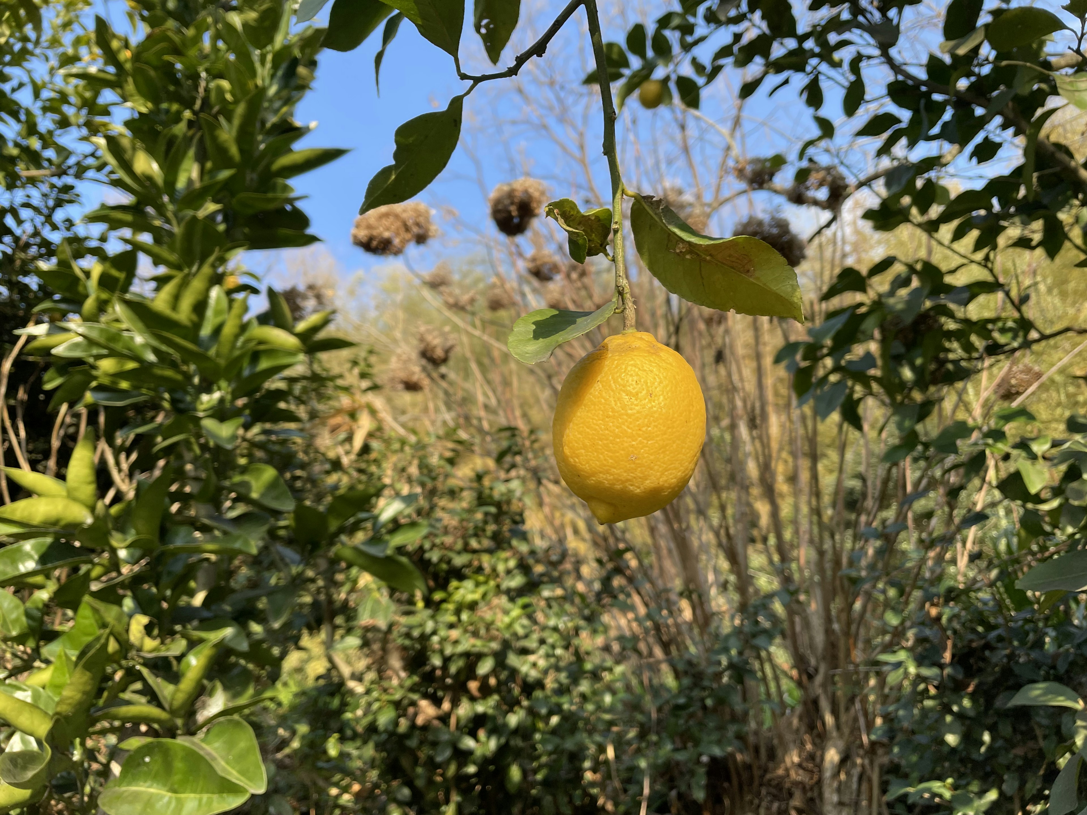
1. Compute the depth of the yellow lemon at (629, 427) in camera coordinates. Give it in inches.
13.3
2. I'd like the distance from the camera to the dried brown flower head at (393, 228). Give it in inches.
61.6
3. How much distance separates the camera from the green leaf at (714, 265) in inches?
12.3
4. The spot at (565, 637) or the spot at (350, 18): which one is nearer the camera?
spot at (350, 18)
